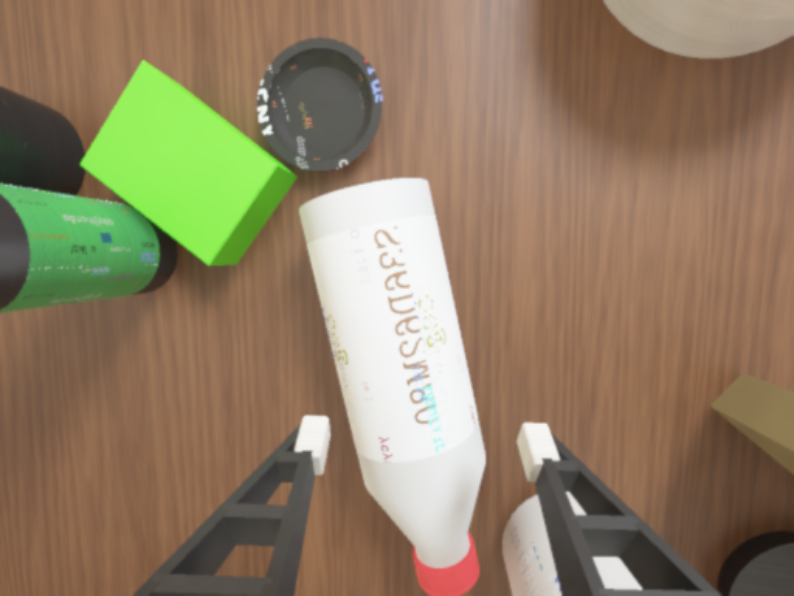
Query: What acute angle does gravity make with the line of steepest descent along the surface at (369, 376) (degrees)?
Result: 70 degrees
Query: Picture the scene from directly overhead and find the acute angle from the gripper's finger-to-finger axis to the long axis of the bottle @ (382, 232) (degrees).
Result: 76 degrees
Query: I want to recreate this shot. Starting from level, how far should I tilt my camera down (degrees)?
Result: 82 degrees
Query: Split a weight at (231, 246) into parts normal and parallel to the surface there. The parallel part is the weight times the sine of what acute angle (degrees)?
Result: 89 degrees
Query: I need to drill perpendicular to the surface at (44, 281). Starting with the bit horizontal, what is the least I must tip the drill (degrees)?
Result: 0 degrees
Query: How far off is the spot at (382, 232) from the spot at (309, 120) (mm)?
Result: 91 mm
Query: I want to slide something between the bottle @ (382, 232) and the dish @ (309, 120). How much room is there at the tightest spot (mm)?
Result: 20 mm
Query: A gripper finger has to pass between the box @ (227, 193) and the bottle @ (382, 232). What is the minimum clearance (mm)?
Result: 22 mm
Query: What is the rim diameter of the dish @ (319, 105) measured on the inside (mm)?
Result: 52 mm
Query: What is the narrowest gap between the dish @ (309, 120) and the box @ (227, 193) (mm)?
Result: 3 mm
